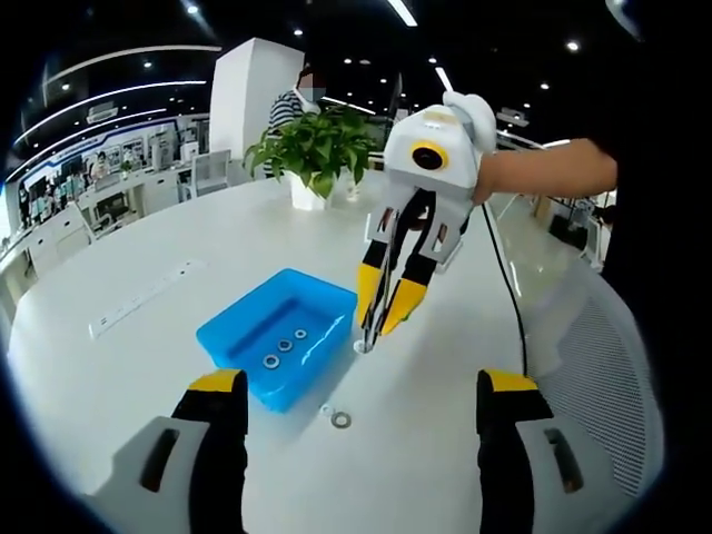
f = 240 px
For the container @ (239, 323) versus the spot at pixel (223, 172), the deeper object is the spot at pixel (223, 172).
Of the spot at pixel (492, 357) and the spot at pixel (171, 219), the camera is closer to the spot at pixel (492, 357).
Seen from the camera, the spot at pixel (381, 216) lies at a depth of 19.8 centimetres.
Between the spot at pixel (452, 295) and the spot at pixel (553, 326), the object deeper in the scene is the spot at pixel (452, 295).
